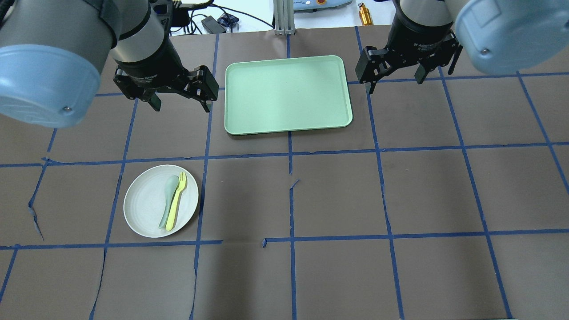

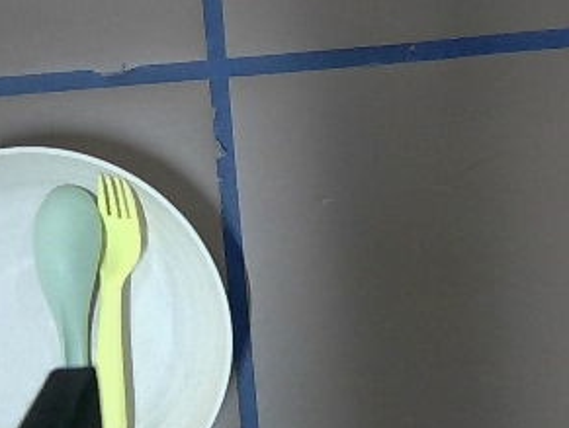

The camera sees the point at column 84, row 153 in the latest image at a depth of 48 cm.
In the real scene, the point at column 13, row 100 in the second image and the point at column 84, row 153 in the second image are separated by 5 cm, point to point.
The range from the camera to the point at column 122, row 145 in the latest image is 48 cm.
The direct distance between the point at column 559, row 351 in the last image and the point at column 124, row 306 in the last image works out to 23 cm.
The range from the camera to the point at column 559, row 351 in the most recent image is 49 cm.
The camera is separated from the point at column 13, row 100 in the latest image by 48 cm.
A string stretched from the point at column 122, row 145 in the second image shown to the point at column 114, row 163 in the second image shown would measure 1 cm.
